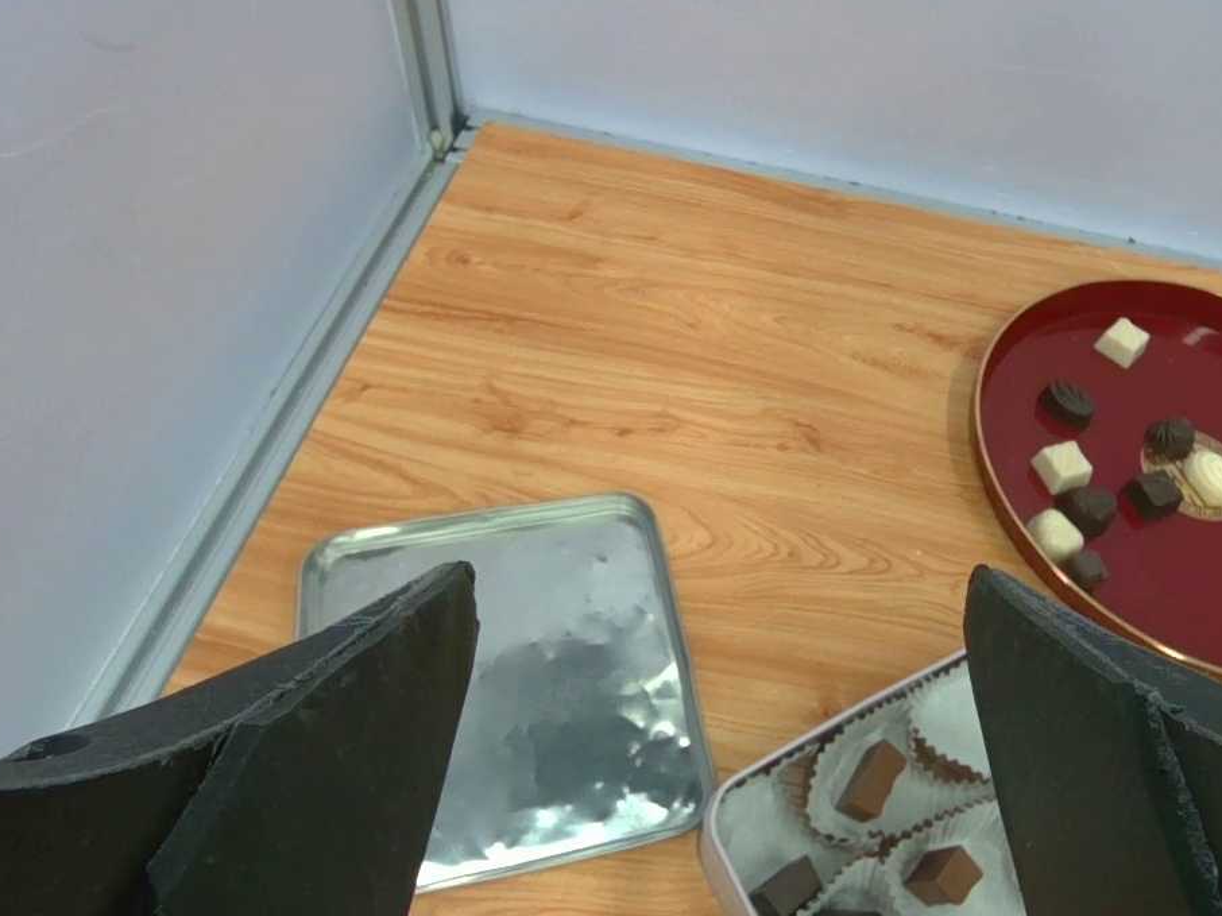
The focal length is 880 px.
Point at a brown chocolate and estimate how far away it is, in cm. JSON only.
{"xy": [877, 772], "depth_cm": 40.4}
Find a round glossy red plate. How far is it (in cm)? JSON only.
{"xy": [1218, 590], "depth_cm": 50.5}
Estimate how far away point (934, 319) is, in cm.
61.1
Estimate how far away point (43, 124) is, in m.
0.362
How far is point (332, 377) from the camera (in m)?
0.544
